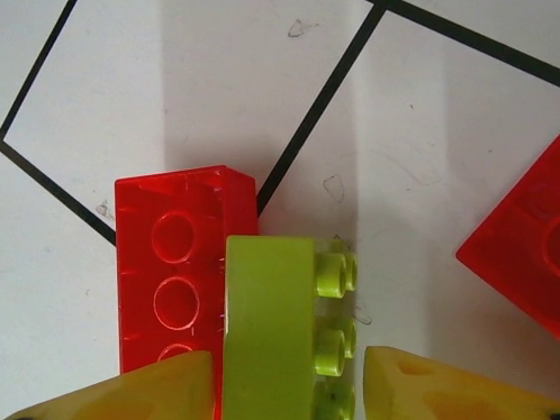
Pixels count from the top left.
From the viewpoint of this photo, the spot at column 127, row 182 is 4.5in away.
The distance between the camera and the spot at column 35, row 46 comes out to 6.2in.
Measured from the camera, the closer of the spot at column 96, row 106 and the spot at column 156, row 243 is the spot at column 156, row 243.
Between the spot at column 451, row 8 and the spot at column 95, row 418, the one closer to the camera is the spot at column 95, row 418.
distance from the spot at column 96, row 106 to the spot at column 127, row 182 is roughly 1.8in
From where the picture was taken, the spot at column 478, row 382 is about 2.9in away.
